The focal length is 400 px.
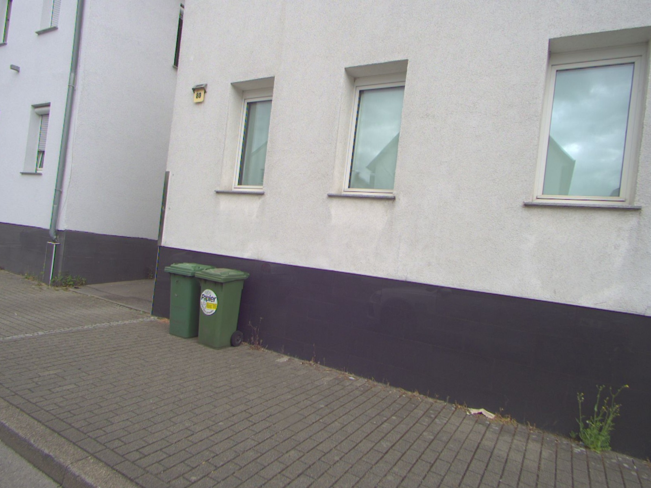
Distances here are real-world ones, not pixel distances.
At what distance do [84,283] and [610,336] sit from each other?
8647mm

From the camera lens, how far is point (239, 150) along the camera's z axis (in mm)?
5914

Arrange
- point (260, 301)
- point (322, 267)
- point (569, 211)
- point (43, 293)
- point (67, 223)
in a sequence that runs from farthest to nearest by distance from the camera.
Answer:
1. point (67, 223)
2. point (43, 293)
3. point (260, 301)
4. point (322, 267)
5. point (569, 211)

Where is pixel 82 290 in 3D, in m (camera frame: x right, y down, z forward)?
(-4.72, 0.86, 7.74)

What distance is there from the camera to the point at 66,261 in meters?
7.76

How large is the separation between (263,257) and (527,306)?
10.1ft

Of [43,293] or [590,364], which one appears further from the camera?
[43,293]

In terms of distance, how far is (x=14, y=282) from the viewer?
7.72 meters

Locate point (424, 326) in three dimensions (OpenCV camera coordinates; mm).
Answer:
(1013, 820, 4114)

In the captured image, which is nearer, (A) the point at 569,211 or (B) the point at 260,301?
(A) the point at 569,211

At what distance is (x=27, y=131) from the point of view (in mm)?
8680

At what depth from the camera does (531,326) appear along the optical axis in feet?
11.9

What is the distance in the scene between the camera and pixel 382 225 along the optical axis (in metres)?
4.44

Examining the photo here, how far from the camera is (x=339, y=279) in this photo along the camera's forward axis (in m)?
4.62

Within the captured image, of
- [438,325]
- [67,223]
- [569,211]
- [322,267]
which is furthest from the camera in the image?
[67,223]

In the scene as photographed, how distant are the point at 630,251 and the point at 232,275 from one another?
410 centimetres

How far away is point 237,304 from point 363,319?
164 centimetres

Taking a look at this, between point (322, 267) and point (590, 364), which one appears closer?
point (590, 364)

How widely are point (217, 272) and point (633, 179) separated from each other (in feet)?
14.5

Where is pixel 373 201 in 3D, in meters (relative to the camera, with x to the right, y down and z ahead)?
(0.54, -0.45, 4.50)

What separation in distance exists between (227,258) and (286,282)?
1040 millimetres

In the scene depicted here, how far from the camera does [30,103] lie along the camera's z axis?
8.70 m

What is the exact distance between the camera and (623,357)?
10.8 ft
